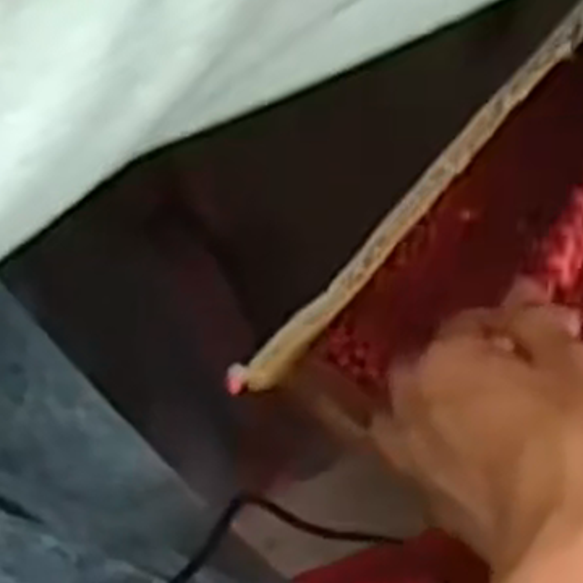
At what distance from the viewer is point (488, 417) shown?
1.301 feet

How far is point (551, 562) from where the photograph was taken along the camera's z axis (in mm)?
343

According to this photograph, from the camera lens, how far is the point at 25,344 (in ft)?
1.312

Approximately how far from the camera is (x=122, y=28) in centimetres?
21.0

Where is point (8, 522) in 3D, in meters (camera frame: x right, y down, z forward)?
(-0.076, 0.062, 0.330)

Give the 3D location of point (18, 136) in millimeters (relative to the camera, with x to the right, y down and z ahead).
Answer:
(-47, -26, 217)

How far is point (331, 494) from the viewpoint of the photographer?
2.704 ft

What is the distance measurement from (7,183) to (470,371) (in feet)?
0.715

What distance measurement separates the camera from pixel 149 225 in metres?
0.815

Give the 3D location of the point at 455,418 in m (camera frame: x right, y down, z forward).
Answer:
(0.054, 0.042, 0.408)

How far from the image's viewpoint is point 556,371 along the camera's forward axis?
1.311ft

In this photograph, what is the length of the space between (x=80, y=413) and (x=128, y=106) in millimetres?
203

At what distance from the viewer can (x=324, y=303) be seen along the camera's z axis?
0.353m

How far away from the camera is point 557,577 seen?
341 millimetres
